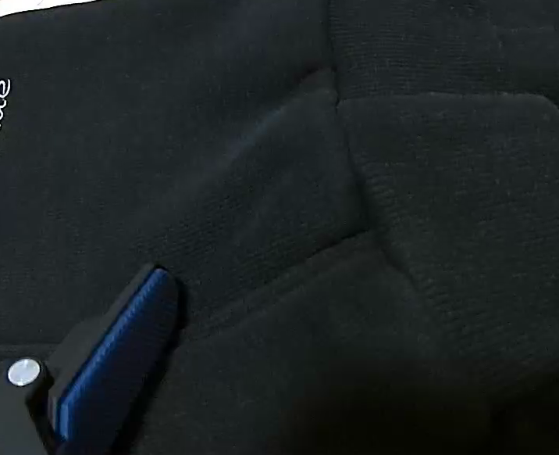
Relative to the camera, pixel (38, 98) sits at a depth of 6.5 inches.
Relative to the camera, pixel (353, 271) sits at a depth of 4.4 inches.
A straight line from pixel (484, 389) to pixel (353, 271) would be 1.6 inches long.
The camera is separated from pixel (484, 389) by 3.7 inches.
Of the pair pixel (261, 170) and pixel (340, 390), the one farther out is pixel (261, 170).
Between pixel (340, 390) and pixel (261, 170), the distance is 2.4 inches.
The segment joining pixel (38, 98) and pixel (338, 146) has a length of 4.7 inches.
